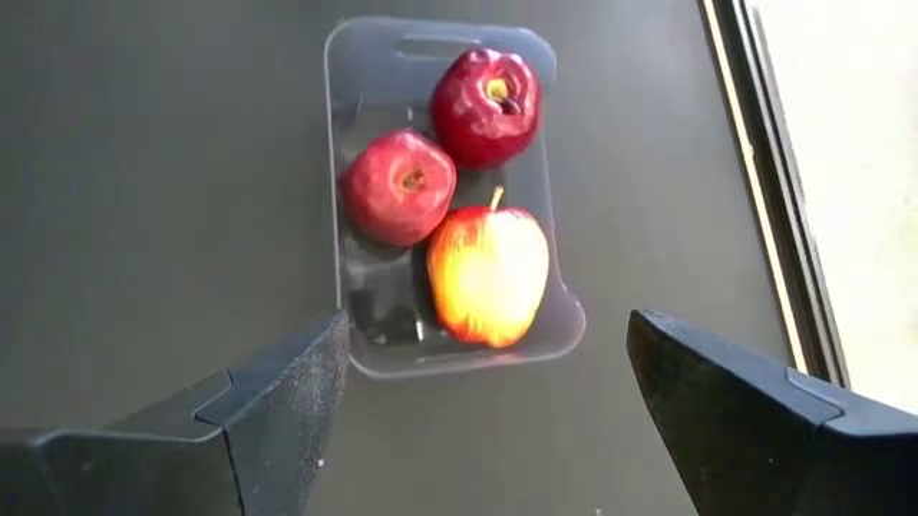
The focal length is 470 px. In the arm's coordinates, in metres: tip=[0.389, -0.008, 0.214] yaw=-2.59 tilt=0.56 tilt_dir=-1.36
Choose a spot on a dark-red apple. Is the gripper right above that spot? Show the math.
Dark-red apple: at (485, 101)
Where the gripper would land: (407, 337)
Gap right in the picture ≈ 0.034 m
Gap up in the picture ≈ 0.135 m
Picture right, in the arm's axes = (cos(yaw), sin(yaw)) = (cos(-2.59), sin(-2.59)) = (-0.852, -0.524)
Picture up, in the arm's axes = (-sin(yaw), cos(yaw)) = (0.524, -0.852)
Move = gap right × picture right + gap up × picture up = 0.034 × (-0.852, -0.524) + 0.135 × (0.524, -0.852) = (0.042, -0.133) m
Goal = tip + move = (0.389, -0.008) + (0.042, -0.133) = (0.431, -0.141) m
Distance to move = √(0.042² + (-0.133)²) = 0.139 m
Lined up (within 0.02 m)? 0.139 ≥ 0.02, so no
